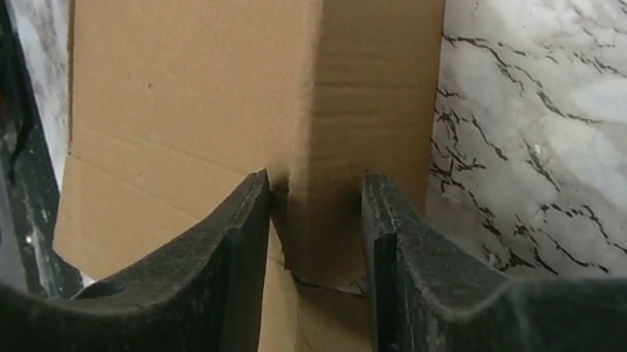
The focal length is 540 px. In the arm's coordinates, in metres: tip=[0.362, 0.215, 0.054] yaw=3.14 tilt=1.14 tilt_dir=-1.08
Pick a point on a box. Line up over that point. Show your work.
Box: pixel (274, 48)
Where the gripper would land: (317, 182)
Error right in the picture ≈ -0.004 m
Error up in the picture ≈ 0.036 m
Picture right, in the arm's axes = (cos(yaw), sin(yaw)) = (cos(3.14), sin(3.14)) = (-1.000, 0.002)
Picture up, in the arm's axes = (-sin(yaw), cos(yaw)) = (-0.002, -1.000)
Move = error right * picture right + error up * picture up = -0.004 * (-1.000, 0.002) + 0.036 * (-0.002, -1.000) = (0.004, -0.036) m
New position = tip + move = (0.362, 0.215) + (0.004, -0.036) = (0.366, 0.179) m
Length of the move = sqrt(0.004^2 + (-0.036)^2) = 0.036 m
Already lined up (within 0.02 m)? 0.036 >= 0.02, so no
